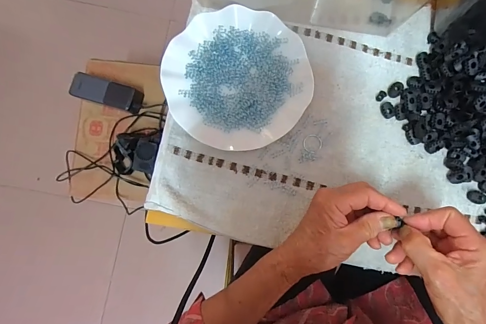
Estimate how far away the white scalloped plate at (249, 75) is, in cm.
37.1
